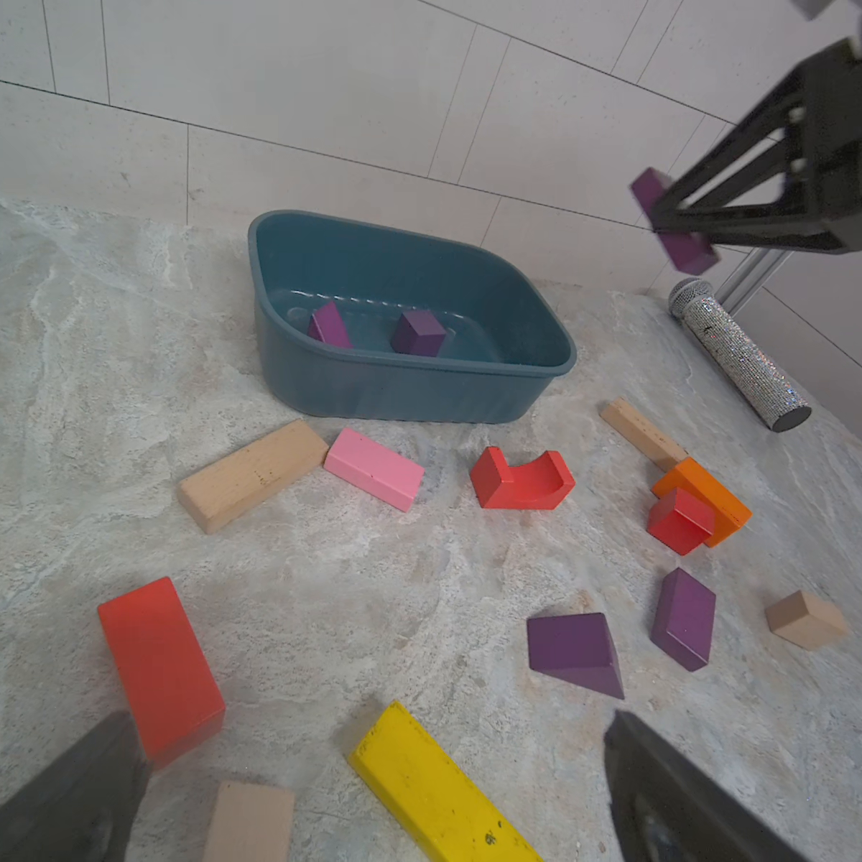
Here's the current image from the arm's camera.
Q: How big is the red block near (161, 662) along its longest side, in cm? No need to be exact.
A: 6
